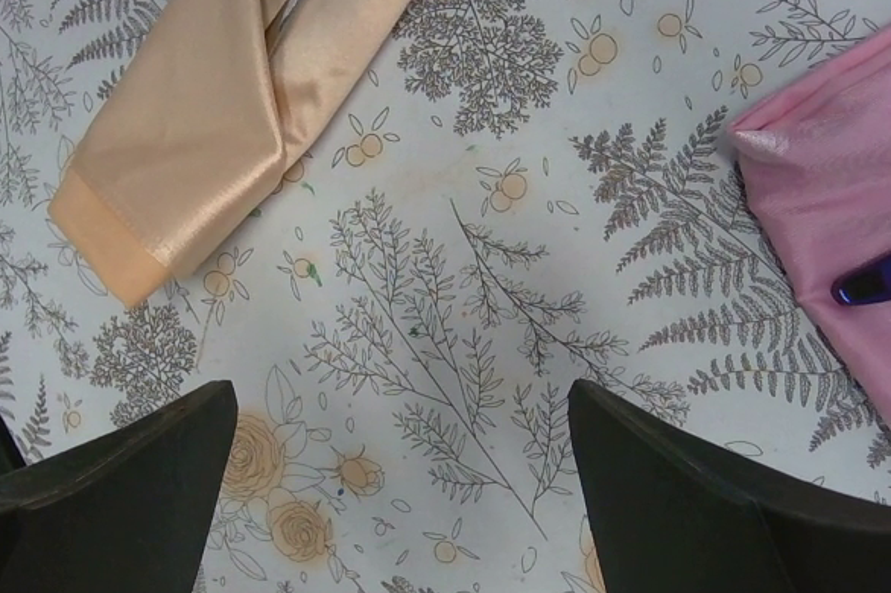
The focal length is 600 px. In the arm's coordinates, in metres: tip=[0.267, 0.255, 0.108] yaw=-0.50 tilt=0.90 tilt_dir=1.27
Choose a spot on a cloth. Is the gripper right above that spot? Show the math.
Cloth: at (815, 143)
Spot straight below the gripper: (458, 367)
Offset right in the image ≈ 0.118 m
Offset up in the image ≈ 0.076 m
Image right, in the arm's axes = (cos(yaw), sin(yaw)) = (cos(-0.50), sin(-0.50)) = (0.878, -0.479)
Image up, in the arm's axes = (-sin(yaw), cos(yaw)) = (0.479, 0.878)
Move = offset right × image right + offset up × image up = 0.118 × (0.878, -0.479) + 0.076 × (0.479, 0.878) = (0.140, 0.010) m
Goal = tip + move = (0.267, 0.255) + (0.140, 0.010) = (0.407, 0.265) m
Length of the move = √(0.140² + 0.010²) = 0.140 m
Lined up (within 0.02 m)? 0.140 ≥ 0.02, so no
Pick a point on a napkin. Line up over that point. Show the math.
Napkin: at (202, 125)
Spot straight below the gripper: (458, 367)
Offset right in the image ≈ -0.098 m
Offset up in the image ≈ 0.096 m
Image right, in the arm's axes = (cos(yaw), sin(yaw)) = (cos(-0.50), sin(-0.50)) = (0.878, -0.479)
Image up, in the arm's axes = (-sin(yaw), cos(yaw)) = (0.479, 0.878)
Move = offset right × image right + offset up × image up = -0.098 × (0.878, -0.479) + 0.096 × (0.479, 0.878) = (-0.040, 0.131) m
Goal = tip + move = (0.267, 0.255) + (-0.040, 0.131) = (0.227, 0.386) m
Length of the move = √((-0.040)² + 0.131²) = 0.137 m
Lined up already (within 0.02 m)? 0.137 ≥ 0.02, so no
